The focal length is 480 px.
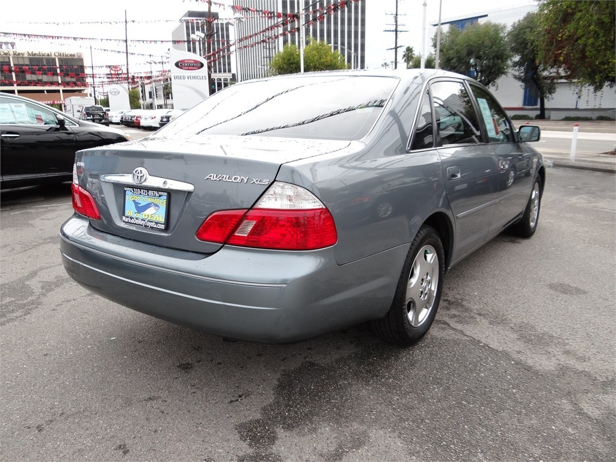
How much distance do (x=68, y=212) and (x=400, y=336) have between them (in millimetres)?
5632

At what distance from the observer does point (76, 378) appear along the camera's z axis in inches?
102

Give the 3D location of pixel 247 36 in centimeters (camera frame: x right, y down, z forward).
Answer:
(-271, -869, 2169)

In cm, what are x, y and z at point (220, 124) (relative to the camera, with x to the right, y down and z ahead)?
(-55, -67, 306)

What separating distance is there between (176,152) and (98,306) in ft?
5.85

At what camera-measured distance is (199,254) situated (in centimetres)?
217

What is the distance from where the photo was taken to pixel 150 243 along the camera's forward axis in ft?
7.68

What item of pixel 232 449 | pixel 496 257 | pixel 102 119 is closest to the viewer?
pixel 232 449

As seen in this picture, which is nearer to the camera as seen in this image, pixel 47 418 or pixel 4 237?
pixel 47 418

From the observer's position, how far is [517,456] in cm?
200

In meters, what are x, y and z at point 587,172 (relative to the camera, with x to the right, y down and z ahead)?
(6.25, -1.31, 10.84)

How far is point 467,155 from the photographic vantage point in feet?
10.8

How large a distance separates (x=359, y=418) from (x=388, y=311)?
60 centimetres

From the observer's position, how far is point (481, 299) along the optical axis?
144 inches

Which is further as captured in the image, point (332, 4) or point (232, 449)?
point (332, 4)

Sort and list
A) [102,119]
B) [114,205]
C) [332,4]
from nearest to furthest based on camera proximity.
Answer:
[114,205] < [332,4] < [102,119]

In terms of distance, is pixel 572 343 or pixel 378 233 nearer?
pixel 378 233

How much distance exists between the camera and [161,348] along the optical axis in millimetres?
2922

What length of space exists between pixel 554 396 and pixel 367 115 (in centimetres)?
174

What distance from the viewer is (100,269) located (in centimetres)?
246

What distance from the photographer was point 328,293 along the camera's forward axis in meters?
2.13

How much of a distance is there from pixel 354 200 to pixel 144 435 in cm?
140

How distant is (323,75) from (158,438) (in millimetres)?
2493
